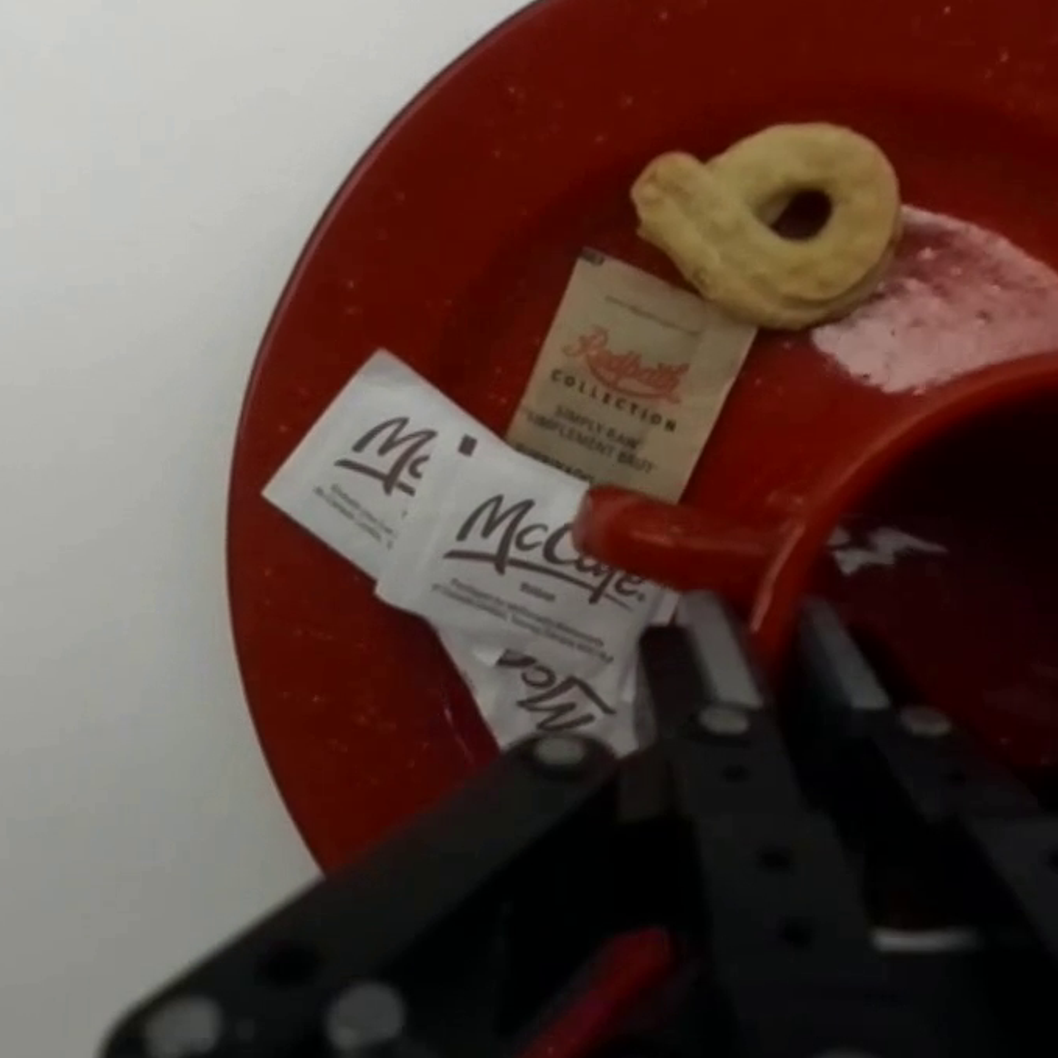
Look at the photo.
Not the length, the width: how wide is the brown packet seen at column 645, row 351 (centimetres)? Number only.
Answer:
4.1
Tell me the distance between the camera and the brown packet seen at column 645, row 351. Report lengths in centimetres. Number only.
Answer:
24.8
